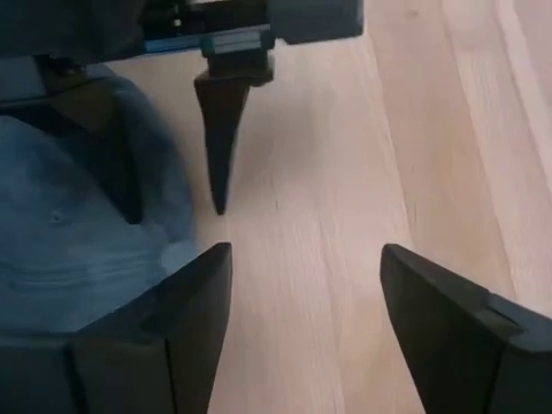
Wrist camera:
### What's the depth to the point at column 179, row 28?
A: 154 mm
B: 89 mm
A

### Distance of the point at column 87, row 220 from the lens?
A: 305 mm
B: 473 mm
C: 196 mm
D: 735 mm
C

### Would you say the point at column 469, row 319 or the point at column 87, row 307 is farther from the camera?
A: the point at column 87, row 307
B: the point at column 469, row 319
A

### Tell me how much more distant the point at column 331, row 294 is than the point at column 179, row 326.
A: 126 mm
B: 187 mm
A

### Does the gap between the lens and the point at column 293, row 377 exceed 100 mm?
A: Yes
B: No
A

